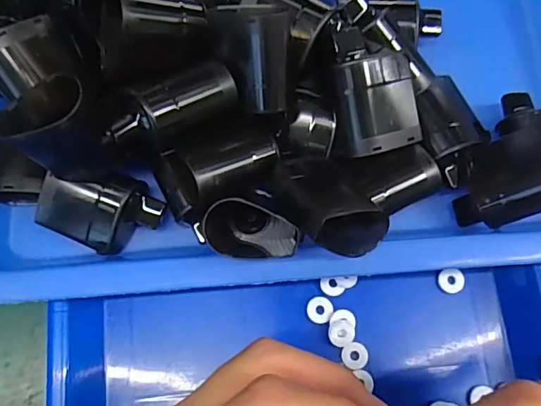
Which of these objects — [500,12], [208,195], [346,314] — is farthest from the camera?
[500,12]

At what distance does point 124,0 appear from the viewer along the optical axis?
20.3 centimetres

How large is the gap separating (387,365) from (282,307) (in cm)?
6.3

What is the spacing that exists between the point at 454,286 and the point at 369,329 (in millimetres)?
51

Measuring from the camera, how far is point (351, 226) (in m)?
0.203

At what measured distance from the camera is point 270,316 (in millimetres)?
267

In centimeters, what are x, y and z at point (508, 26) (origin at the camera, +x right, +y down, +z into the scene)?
(13.5, -10.0, 27.8)

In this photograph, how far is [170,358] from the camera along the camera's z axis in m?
0.259

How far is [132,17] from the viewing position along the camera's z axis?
202 millimetres

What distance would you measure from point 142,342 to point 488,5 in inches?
10.73

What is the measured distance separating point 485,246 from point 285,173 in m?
0.120

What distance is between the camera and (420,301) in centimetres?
26.4

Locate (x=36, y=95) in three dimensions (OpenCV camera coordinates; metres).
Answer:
(-0.098, -0.045, 0.206)

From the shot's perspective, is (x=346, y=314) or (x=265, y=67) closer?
(x=265, y=67)

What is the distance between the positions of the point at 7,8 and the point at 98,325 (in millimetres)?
166

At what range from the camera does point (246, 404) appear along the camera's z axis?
0.146 m

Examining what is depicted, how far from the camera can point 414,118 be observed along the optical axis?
0.727ft

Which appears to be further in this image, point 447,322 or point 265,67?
point 447,322

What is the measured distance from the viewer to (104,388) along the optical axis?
0.249 metres

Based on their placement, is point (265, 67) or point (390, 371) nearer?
point (265, 67)

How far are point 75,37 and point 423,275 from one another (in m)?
0.220

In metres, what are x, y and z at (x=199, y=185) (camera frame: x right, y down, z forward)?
(-0.029, -0.007, 0.199)

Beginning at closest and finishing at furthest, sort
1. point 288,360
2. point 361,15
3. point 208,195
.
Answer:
point 288,360, point 208,195, point 361,15
